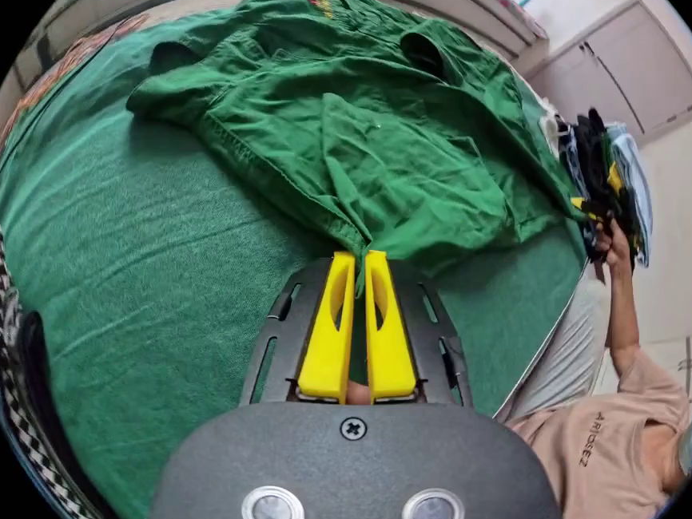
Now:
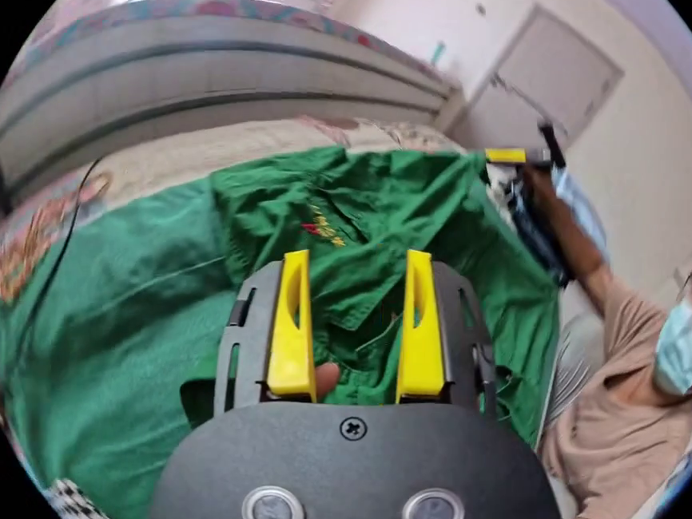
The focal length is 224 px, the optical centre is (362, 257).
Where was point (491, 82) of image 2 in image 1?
[579, 46]
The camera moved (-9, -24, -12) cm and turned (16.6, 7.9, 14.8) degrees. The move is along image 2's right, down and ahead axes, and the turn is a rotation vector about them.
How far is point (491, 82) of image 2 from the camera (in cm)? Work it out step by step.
In image 1: (579, 46)
Lens distortion: too large to triangulate
Estimated depth ≈ 243.9 cm
